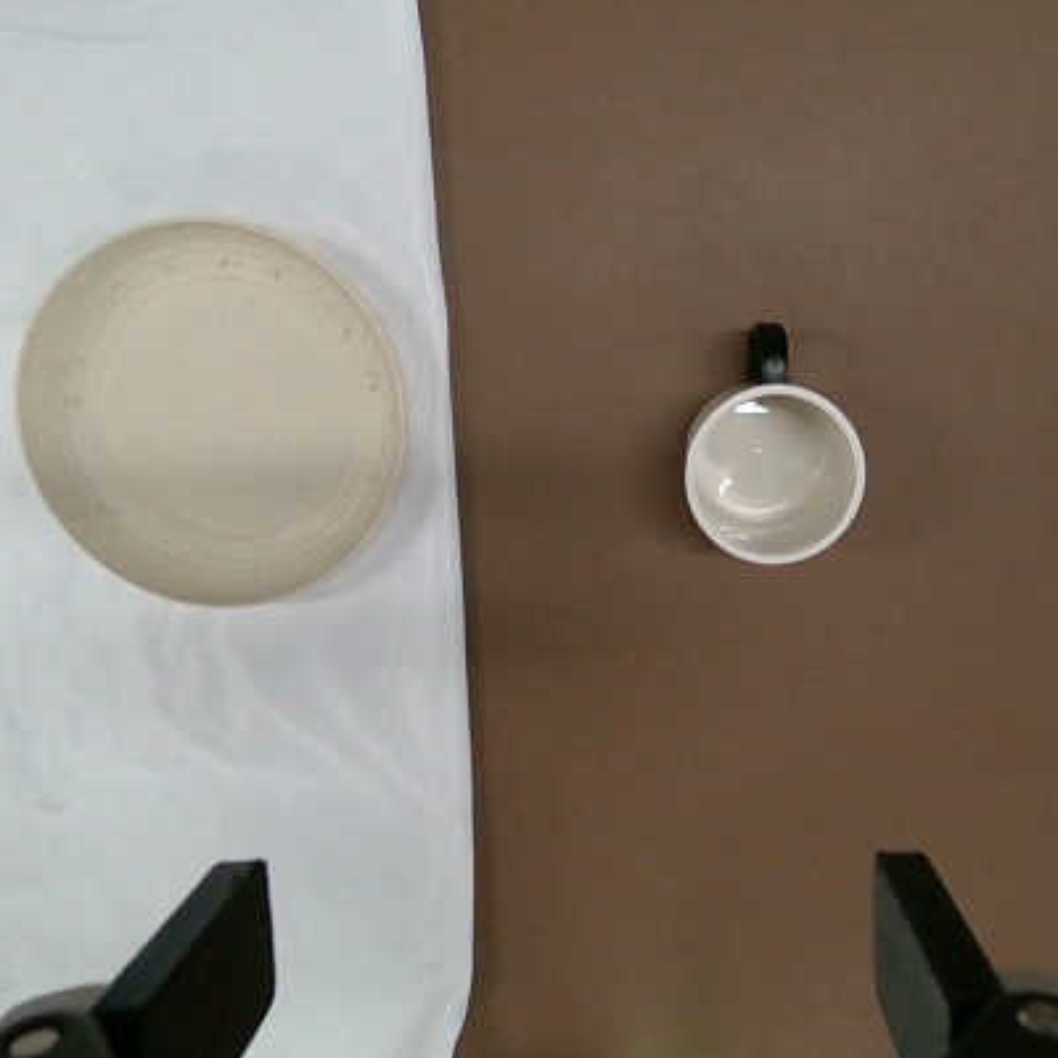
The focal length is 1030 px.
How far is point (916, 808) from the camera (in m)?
0.668
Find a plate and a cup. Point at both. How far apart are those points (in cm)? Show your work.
Plate: pixel (207, 384), depth ≈ 61.0 cm
Cup: pixel (773, 450), depth ≈ 61.9 cm
Difference across the image ≈ 34.1 cm
Depth difference = 61.9 - 61.0 = 0.9 cm
Distance = √(difference across the image² + depth difference²) = √(34.1² + 0.9²) = 34.1 cm
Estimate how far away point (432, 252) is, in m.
0.599
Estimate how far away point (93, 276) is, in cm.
58.6
